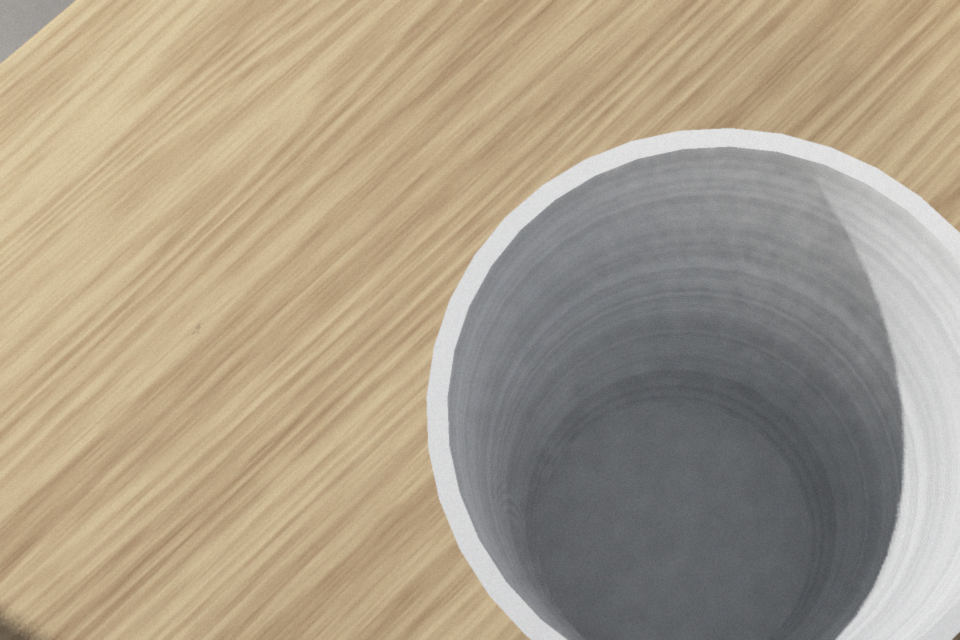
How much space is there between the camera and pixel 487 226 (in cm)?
35.7

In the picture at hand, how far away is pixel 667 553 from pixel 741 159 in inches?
4.19

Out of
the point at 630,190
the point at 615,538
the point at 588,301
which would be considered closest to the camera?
the point at 630,190

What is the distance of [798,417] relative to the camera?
12.51 inches

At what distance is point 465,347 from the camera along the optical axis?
245 millimetres

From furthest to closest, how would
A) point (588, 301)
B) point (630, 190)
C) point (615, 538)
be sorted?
point (615, 538) → point (588, 301) → point (630, 190)

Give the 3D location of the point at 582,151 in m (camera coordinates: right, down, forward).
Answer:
(0.022, -0.037, 0.361)

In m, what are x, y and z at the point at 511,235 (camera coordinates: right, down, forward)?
(0.005, -0.013, 0.245)

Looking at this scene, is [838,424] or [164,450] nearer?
[838,424]

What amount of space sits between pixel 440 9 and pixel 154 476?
12.2 centimetres

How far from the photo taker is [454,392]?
0.24 meters

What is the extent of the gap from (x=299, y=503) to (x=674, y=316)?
0.09m

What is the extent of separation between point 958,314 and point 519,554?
0.295 ft

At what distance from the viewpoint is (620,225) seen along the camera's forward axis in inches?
10.44

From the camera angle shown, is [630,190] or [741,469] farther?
[741,469]

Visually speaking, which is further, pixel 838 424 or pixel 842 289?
pixel 838 424

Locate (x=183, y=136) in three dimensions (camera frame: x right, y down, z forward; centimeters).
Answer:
(-6.6, -4.1, 36.5)

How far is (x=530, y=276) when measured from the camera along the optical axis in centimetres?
26.0

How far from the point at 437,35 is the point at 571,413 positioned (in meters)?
0.10

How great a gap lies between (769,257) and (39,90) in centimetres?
17.9

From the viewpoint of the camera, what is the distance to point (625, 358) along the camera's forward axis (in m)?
0.32

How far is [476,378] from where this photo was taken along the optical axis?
0.842 feet

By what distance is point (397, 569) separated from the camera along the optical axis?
33.5cm
